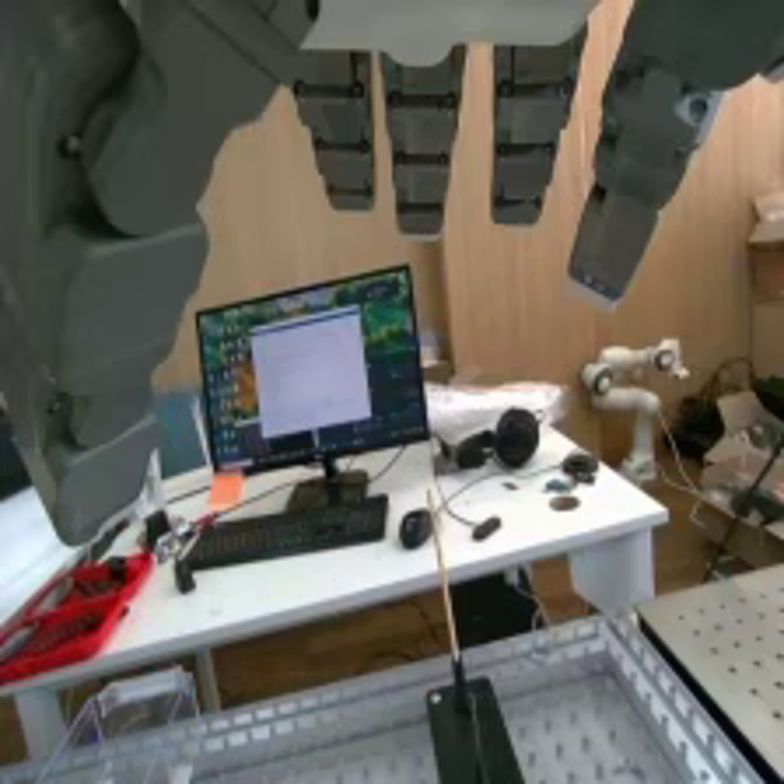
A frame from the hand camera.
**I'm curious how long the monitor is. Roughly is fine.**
517 millimetres

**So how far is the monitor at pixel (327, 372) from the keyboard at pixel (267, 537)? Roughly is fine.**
314 millimetres

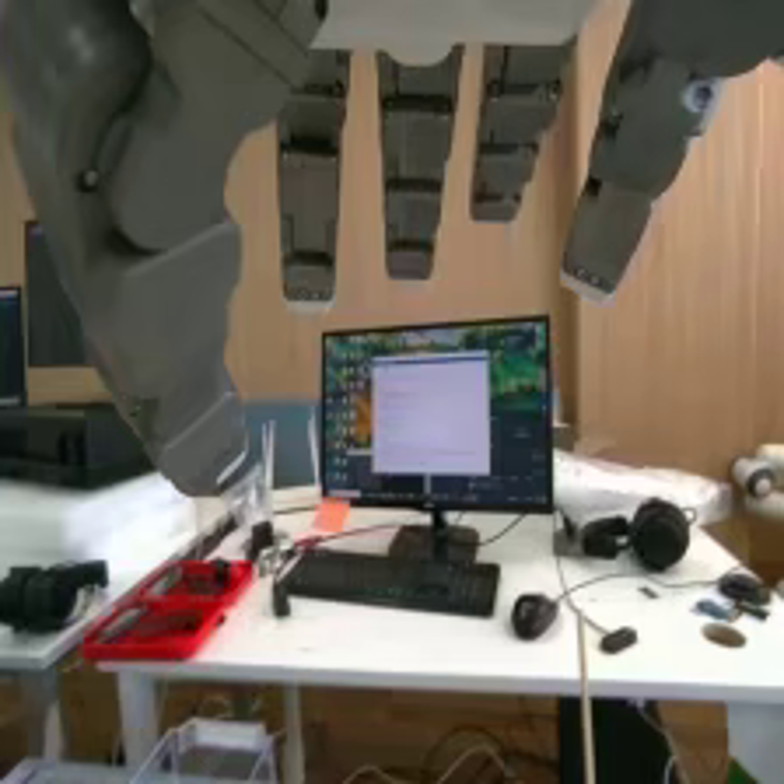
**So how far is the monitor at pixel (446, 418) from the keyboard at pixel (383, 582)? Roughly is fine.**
302 millimetres

